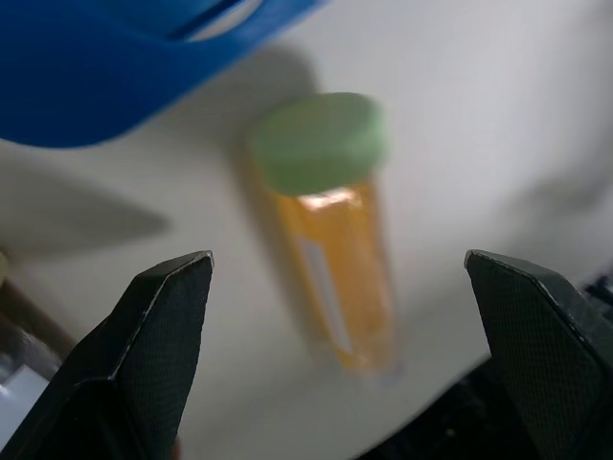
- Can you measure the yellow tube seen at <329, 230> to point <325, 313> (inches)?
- 1.6 inches
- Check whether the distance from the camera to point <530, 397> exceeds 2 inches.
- yep
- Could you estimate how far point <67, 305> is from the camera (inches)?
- 4.3 inches
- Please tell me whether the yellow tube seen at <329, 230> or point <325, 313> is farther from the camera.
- point <325, 313>
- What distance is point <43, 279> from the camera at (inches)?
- 4.1 inches
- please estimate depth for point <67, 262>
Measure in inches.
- 4.1 inches
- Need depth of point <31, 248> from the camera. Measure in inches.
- 3.9 inches
